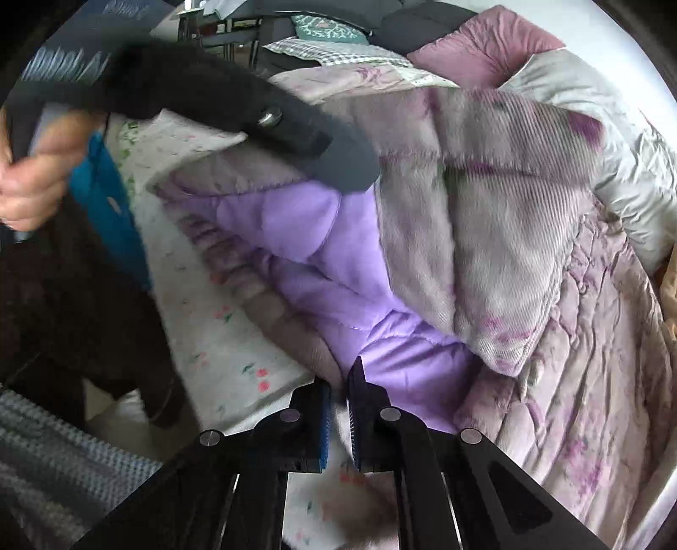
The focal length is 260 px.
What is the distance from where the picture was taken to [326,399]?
8.4cm

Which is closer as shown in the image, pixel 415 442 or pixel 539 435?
pixel 415 442

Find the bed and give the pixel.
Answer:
[220, 330]

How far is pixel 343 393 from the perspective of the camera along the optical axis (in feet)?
0.313

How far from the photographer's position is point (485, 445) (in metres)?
0.054

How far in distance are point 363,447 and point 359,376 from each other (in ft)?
0.111

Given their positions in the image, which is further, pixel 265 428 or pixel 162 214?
pixel 162 214

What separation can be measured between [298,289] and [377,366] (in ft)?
0.156

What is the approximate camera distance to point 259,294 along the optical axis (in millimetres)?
115

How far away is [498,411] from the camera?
3.98 inches

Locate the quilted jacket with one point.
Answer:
(508, 237)

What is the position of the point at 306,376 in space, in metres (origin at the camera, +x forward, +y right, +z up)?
(0.098, -0.013, -0.032)

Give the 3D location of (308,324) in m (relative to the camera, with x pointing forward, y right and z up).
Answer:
(0.107, -0.013, -0.012)

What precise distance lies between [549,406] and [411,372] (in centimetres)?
9.9

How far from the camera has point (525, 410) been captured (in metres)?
0.101

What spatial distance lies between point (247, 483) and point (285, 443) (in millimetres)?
18

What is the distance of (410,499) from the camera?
39 mm

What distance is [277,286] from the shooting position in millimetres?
116

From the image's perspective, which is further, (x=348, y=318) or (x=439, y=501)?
(x=348, y=318)
